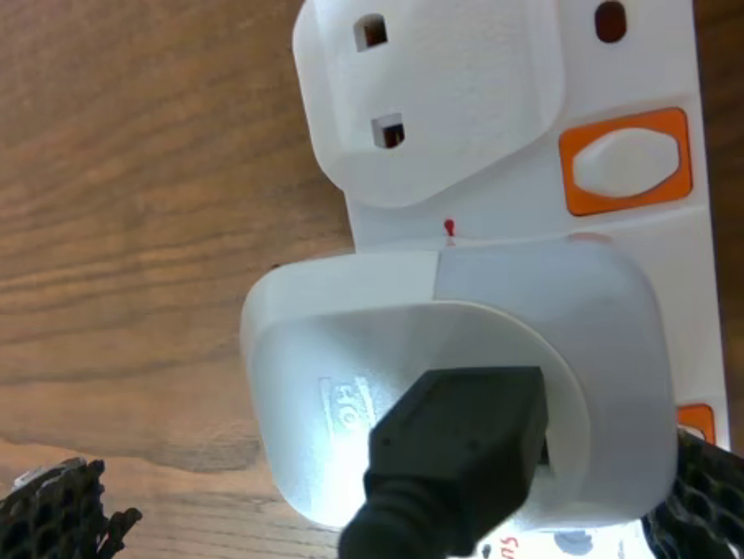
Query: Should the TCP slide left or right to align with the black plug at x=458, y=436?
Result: Right
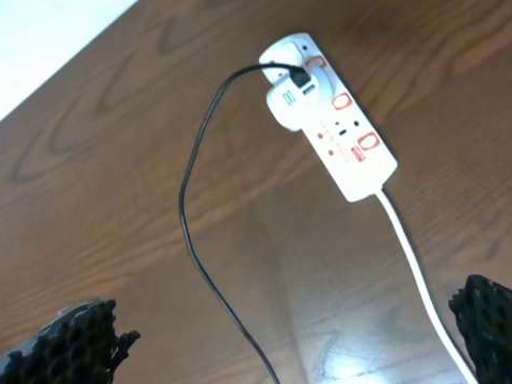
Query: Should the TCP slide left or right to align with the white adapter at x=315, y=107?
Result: Right
